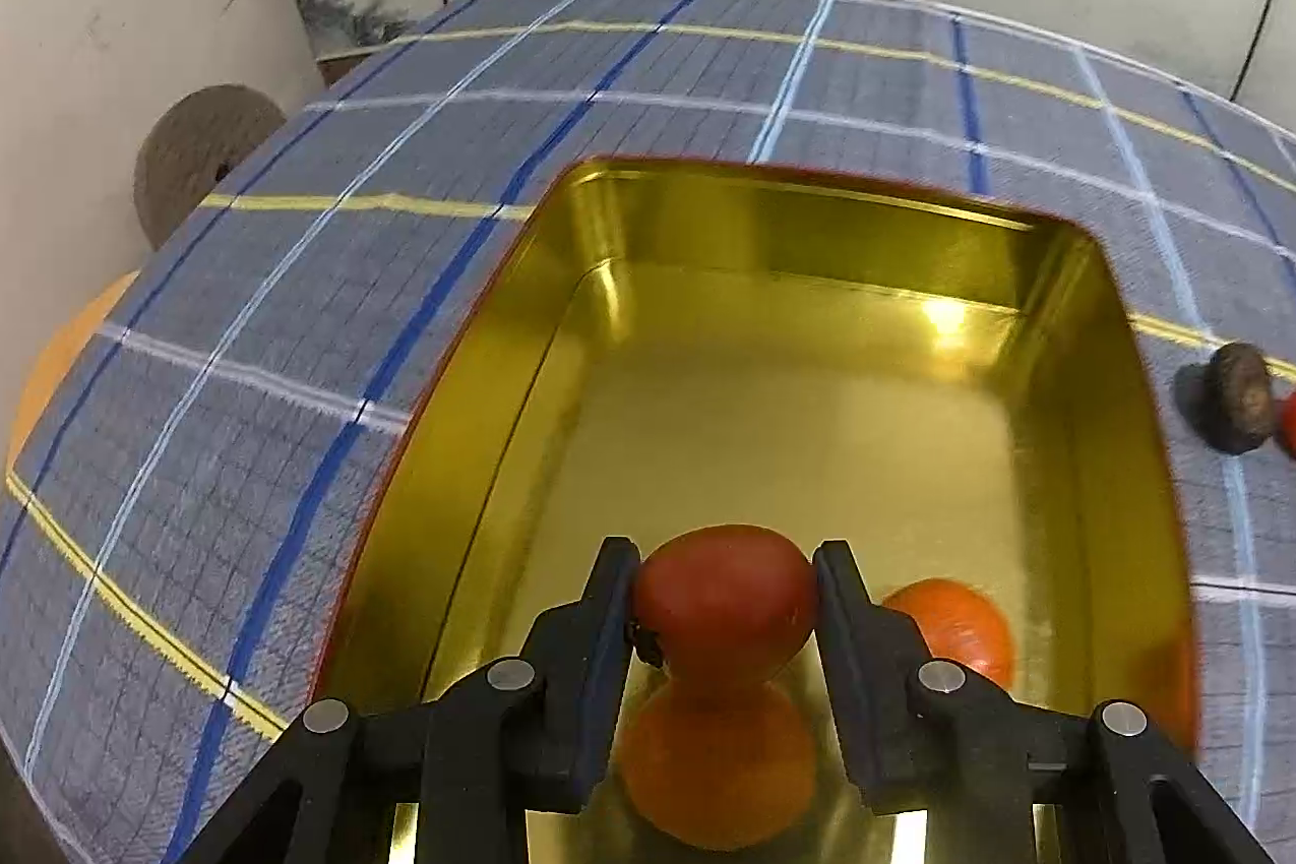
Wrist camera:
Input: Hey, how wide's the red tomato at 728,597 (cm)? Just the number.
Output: 3.0
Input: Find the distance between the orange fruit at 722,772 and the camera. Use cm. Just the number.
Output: 9.8
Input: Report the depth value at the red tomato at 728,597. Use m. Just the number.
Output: 0.100
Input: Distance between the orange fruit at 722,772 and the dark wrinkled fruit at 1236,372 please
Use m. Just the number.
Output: 0.208
